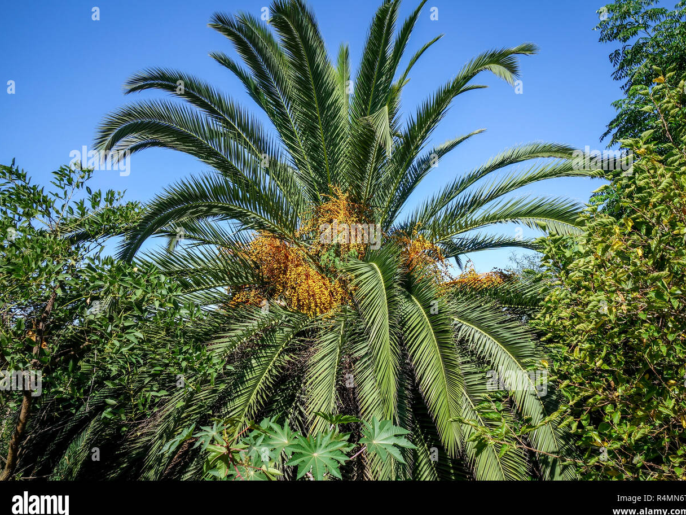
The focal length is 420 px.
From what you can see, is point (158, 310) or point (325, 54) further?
point (325, 54)

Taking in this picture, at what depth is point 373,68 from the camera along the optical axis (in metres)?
5.80

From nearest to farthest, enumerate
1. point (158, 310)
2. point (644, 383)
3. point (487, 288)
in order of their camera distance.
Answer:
point (644, 383) → point (158, 310) → point (487, 288)

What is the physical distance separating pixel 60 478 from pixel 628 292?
5864 millimetres

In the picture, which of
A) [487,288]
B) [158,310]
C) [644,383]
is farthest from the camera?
[487,288]

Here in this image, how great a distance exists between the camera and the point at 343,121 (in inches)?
254

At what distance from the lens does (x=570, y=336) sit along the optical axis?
3.38 metres

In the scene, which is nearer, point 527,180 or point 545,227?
point 545,227

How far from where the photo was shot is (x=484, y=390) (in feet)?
13.4

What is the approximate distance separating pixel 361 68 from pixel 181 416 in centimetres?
493

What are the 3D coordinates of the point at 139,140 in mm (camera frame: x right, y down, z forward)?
(-2995, -1720, 6171)

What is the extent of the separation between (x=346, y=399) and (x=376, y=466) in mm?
1137

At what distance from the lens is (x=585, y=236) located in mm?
3274

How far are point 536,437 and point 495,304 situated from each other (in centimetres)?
157

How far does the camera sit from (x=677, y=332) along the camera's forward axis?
2.44 metres

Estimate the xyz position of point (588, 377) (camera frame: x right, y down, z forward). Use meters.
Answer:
(1.96, 0.96, 3.28)

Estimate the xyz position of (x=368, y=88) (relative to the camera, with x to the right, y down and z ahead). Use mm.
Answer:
(353, -2368, 5835)

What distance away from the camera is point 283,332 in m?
4.54

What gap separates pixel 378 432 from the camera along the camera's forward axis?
201 cm

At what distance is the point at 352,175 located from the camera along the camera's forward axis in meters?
5.62

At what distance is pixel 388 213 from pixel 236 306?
9.05 ft

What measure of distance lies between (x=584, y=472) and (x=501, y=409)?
94cm

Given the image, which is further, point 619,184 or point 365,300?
point 365,300
